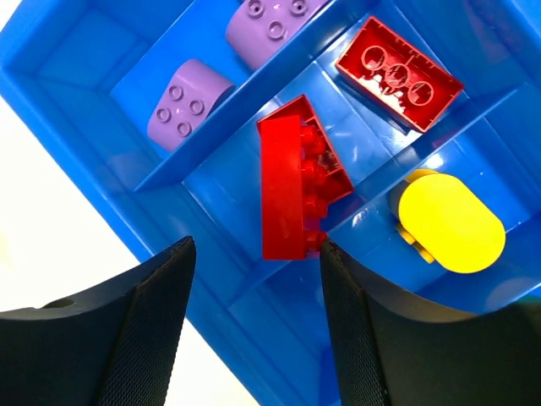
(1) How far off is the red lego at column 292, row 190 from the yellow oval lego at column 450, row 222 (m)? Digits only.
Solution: 0.097
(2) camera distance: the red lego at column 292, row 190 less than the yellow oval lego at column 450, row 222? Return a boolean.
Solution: True
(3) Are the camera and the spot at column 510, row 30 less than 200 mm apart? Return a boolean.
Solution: True
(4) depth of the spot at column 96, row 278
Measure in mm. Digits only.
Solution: 271
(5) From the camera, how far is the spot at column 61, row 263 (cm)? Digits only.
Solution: 27.4
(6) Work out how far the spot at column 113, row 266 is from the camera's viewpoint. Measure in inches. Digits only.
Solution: 10.5
